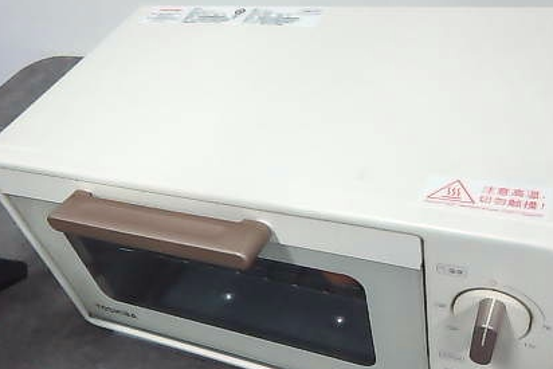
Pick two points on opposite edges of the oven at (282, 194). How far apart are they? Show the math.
Actual size ≈ 26.4 cm
Edge pixels: (248, 368), (319, 10)
Apparent size = √((319 − 248)² + (368 − 10)²) = 365 px
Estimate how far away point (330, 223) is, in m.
0.292
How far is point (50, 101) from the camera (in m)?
0.420
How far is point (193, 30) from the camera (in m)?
0.453
